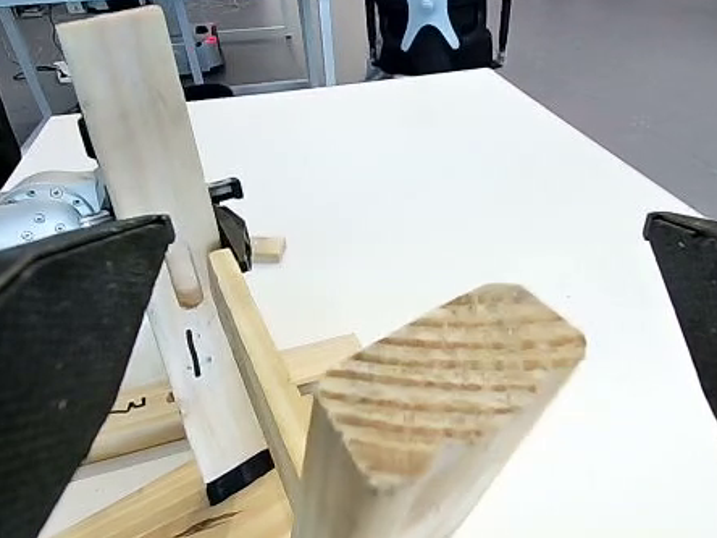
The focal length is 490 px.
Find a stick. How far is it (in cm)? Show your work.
Pixel: (419, 420)
Edge pixels: (330, 371), (486, 486)
Span in the image = sqrt((486 - 330)^2 + (486 - 371)^2) = 194 px
Physical span: about 3.1 cm
Distance from the camera = focal length * physical span / span in the image = 490 * 3.1 / 194 = 7.8 cm
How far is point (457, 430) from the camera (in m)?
0.08
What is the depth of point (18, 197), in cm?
29.1
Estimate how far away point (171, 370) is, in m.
0.25
